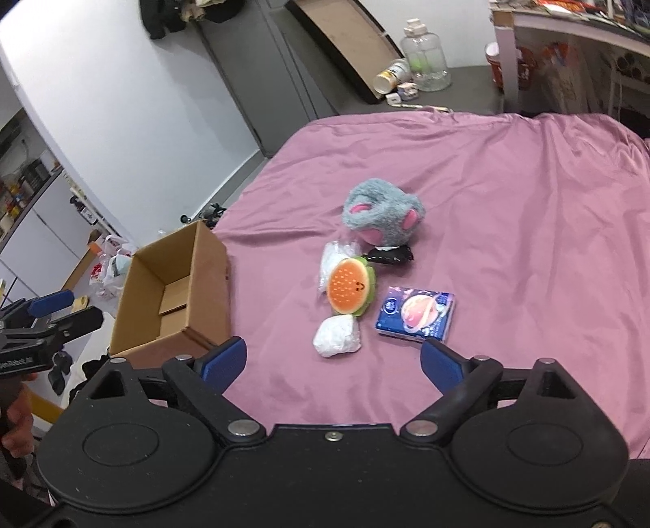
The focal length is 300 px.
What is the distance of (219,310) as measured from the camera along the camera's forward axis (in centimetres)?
38.8

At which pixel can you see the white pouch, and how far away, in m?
[336, 335], 0.307 m

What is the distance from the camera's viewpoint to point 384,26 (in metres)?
0.842

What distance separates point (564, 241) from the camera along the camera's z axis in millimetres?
292

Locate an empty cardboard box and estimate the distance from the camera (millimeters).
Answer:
(203, 280), 378 millimeters

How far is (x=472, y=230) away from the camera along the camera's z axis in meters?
0.350

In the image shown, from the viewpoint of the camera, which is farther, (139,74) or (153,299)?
(139,74)

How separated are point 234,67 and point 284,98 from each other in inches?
13.78

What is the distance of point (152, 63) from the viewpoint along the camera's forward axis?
101.5cm

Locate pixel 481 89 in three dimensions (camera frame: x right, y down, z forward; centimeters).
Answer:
(40.8, -49.3, 66.2)

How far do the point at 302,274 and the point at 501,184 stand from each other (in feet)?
1.043

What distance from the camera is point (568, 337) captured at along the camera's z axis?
0.231 metres

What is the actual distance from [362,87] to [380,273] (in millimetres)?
663

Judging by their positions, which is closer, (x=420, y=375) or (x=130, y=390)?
(x=130, y=390)

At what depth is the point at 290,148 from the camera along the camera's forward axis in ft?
2.167

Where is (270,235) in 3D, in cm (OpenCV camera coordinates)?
(-10.2, -5.3, 48.4)

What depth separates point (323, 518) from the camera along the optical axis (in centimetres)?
3.4

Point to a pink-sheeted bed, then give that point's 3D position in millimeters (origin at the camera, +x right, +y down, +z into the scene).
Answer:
[508,195], at (242, -101, 363)

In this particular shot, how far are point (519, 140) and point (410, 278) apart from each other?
12.78 inches
